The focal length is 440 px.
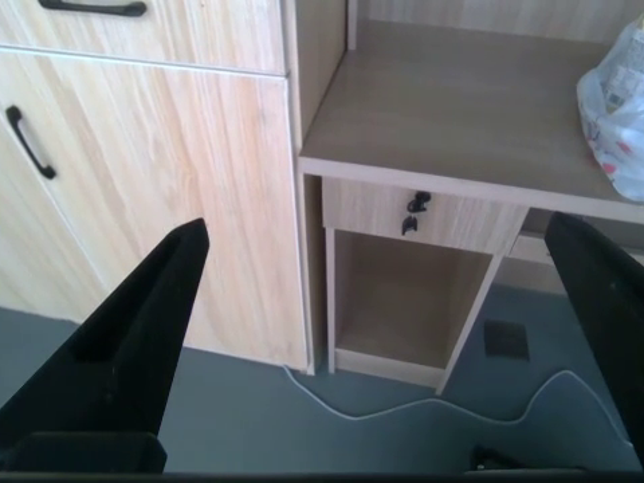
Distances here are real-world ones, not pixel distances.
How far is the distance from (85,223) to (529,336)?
3.259 feet

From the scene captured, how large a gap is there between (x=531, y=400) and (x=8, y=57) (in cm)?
111.4

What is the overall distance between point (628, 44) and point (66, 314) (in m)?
1.177

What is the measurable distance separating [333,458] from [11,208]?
2.525 ft

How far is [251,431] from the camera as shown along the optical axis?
0.944 meters

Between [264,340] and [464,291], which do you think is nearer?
[464,291]

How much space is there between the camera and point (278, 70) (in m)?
0.491

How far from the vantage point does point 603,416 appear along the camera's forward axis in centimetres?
93.9

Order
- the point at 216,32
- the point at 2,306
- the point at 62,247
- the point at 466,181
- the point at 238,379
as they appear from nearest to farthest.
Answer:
the point at 216,32 → the point at 466,181 → the point at 62,247 → the point at 238,379 → the point at 2,306

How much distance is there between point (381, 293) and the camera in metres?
1.041

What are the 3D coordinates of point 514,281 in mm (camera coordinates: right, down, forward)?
(500, 104, 1130)

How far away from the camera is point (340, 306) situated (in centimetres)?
91.7

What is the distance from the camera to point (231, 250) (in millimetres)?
724

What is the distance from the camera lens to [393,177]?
55.7 cm

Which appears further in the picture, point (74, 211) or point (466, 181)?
point (74, 211)

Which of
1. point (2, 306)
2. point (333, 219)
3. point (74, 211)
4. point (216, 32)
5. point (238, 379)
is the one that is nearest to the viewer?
point (216, 32)

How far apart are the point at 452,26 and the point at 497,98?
0.733 ft

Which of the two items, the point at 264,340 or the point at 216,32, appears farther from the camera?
the point at 264,340

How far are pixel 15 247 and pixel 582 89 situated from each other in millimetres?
1008

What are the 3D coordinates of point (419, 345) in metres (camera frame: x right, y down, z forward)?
(0.212, 0.229, 0.956)

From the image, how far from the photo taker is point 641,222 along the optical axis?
0.523 m

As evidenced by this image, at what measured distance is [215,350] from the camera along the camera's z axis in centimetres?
98.0

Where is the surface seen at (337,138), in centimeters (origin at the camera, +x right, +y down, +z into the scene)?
(2.0, -13.6, 59.2)
